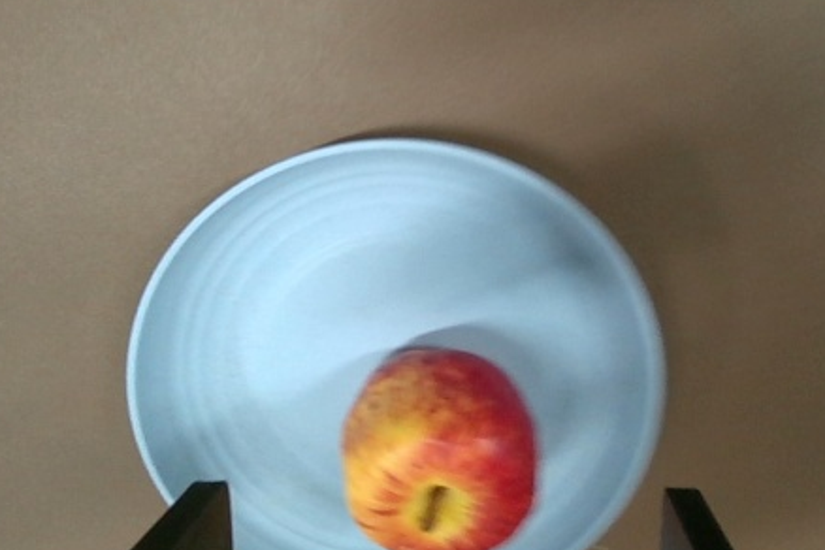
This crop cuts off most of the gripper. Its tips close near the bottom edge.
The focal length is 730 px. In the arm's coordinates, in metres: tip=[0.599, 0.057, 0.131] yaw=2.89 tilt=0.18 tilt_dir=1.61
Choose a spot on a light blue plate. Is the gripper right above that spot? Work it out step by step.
Light blue plate: pixel (302, 289)
Where the gripper would land: (450, 364)
Error right in the image ≈ -0.056 m
Error up in the image ≈ 0.020 m
Image right, in the arm's axes = (cos(yaw), sin(yaw)) = (cos(2.89), sin(2.89)) = (-0.969, 0.249)
Image up, in the arm's axes = (-sin(yaw), cos(yaw)) = (-0.249, -0.969)
Move = error right · image right + error up · image up = -0.056 · (-0.969, 0.249) + 0.020 · (-0.249, -0.969) = (0.049, -0.033) m
Goal = tip + move = (0.599, 0.057) + (0.049, -0.033) = (0.648, 0.024) m
Distance to move = √(0.049² + (-0.033)²) = 0.059 m
Lined up (within 0.02 m)? 0.059 ≥ 0.02, so no
